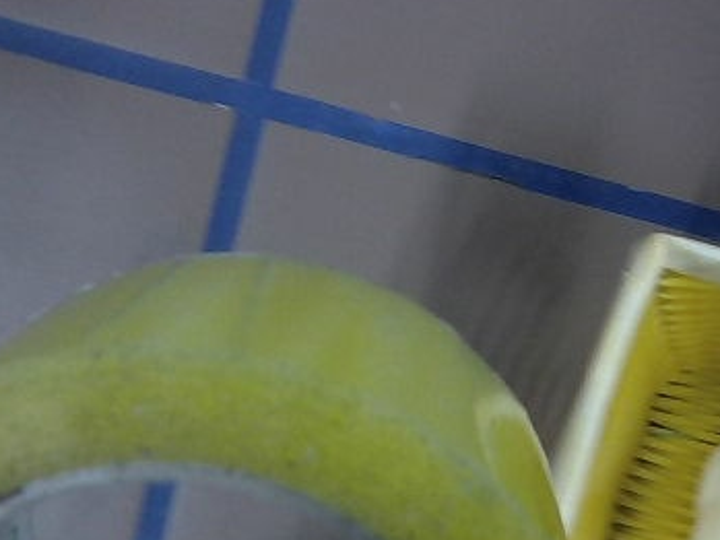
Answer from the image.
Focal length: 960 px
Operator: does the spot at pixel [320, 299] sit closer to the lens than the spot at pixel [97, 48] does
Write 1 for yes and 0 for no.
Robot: 1
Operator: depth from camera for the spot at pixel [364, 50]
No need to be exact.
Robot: about 32cm
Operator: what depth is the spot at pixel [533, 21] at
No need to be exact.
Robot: about 32cm
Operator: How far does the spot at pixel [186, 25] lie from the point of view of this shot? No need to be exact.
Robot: about 32cm
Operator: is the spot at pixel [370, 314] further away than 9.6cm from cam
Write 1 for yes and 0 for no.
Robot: 1
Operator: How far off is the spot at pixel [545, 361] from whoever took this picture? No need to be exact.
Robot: about 32cm
